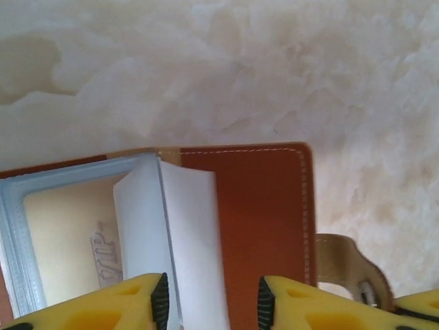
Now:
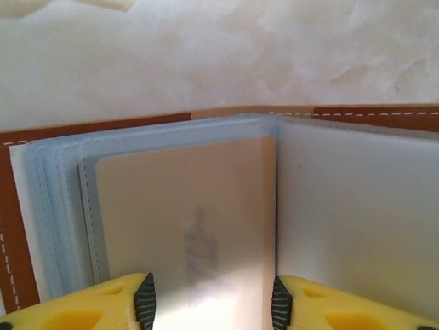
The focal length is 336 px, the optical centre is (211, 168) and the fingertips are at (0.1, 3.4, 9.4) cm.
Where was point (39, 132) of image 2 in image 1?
[3, 173]
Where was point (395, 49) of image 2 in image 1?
[270, 105]
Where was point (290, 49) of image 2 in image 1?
[189, 110]
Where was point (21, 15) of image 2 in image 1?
[10, 103]
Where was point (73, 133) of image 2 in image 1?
[26, 173]
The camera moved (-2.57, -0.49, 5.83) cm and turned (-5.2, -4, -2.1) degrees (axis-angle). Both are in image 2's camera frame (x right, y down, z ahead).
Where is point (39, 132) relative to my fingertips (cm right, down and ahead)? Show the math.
In image 1: (3, 173)
Lens distortion: too large to triangulate
Estimated depth ≈ 8.8 cm
Right of the camera = (x - centre x) × depth / focal length = (39 - 211) × 8.8 / 336 = -4.5 cm
Down from the camera = (y - centre y) × depth / focal length = (132 - 168) × 8.8 / 336 = -0.9 cm
From the fingertips = (right, down, depth) - fingertips = (-4.5, -0.9, 8.8) - (0.1, 3.4, 9.4) = (-4.6, -4.3, -0.6) cm
Would the fingertips close on that exact spot? no
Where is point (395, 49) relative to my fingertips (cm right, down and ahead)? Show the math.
In image 1: (270, 105)
Lens distortion: small
Without the rotation = (270, 105) rotated by (5.2, 4, 2.1) degrees = (299, 74)
Disparity in x = 299 - 395 = -96 px
Pixels from centre = 299 - 211 = 88 px
Depth = (focal length × move right - pixels from centre × move ahead) / disparity = (336 × (-2.57) - 88 × 5.83) / (-96) = (-863.52 - 513.04) / (-96) = -1376.56 / (-96) = 14.3 cm
Right of the camera ≈ 7.9 cm
Down from the camera ≈ -5.2 cm
From the fingertips = (right, down, depth) - fingertips = (7.9, -5.2, 14.3) - (0.1, 3.4, 9.4) = (7.8, -8.6, 4.9) cm
Would the fingertips close on that exact spot? no
